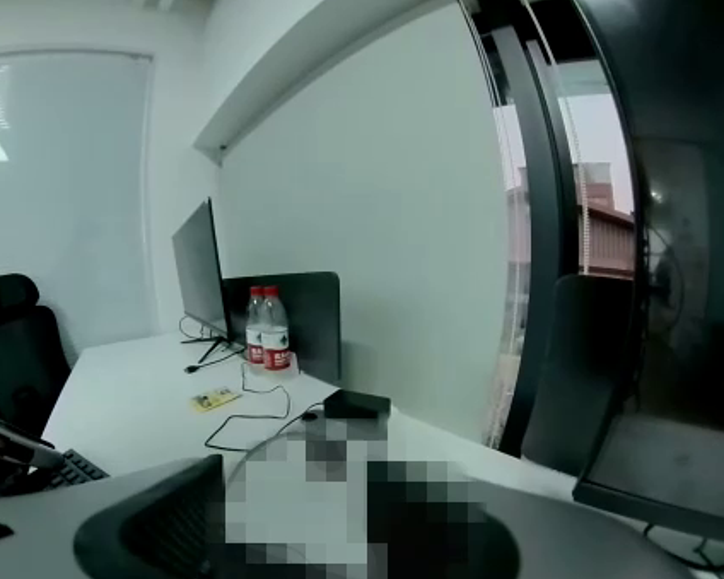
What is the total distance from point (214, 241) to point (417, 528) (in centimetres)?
63.9

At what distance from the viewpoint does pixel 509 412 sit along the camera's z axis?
55.3 centimetres

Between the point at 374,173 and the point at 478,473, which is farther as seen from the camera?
the point at 374,173

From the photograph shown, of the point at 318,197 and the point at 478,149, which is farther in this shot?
the point at 318,197

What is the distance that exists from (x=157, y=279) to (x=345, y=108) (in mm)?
1088

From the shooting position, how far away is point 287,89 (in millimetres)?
848

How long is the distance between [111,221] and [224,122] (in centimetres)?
70.4

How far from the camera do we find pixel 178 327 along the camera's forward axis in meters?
1.061

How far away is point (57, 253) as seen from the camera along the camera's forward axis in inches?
24.50

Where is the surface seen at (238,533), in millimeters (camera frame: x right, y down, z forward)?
(-107, 239, 164)

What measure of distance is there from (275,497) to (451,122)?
74.0 centimetres

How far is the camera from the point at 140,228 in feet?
3.115

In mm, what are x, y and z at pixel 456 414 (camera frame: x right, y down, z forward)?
(230, 277, 562)

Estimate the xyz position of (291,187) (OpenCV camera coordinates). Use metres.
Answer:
(-0.234, -0.367, 0.871)

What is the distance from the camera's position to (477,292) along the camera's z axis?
54.1cm

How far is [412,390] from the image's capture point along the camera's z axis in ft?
2.072

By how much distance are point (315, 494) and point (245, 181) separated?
47.29 inches

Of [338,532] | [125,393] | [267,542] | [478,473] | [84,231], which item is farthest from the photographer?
[84,231]

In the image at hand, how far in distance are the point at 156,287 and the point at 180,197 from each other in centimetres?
48.4

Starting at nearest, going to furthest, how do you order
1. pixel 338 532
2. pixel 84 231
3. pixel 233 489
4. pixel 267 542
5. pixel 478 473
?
pixel 267 542, pixel 338 532, pixel 233 489, pixel 478 473, pixel 84 231

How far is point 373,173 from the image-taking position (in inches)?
26.44

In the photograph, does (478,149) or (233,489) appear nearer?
(233,489)

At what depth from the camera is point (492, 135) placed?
1.631 ft
